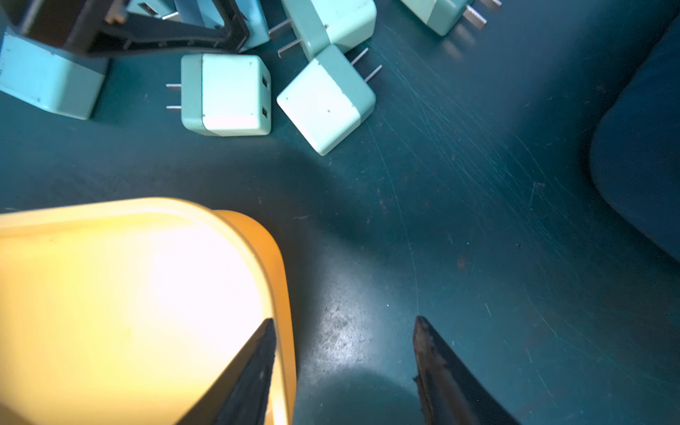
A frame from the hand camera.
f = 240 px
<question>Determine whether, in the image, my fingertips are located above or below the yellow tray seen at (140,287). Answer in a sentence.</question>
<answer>In the image, the fingertips are below the yellow tray seen at (140,287).</answer>
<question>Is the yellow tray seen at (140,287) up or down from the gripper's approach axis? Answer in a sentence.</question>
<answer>In the end effector's frame, pointing straight at the yellow tray seen at (140,287) requires the gripper to move down.</answer>
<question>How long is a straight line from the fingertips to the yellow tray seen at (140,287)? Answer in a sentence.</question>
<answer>The separation between the fingertips and the yellow tray seen at (140,287) measures 6.0 inches.</answer>
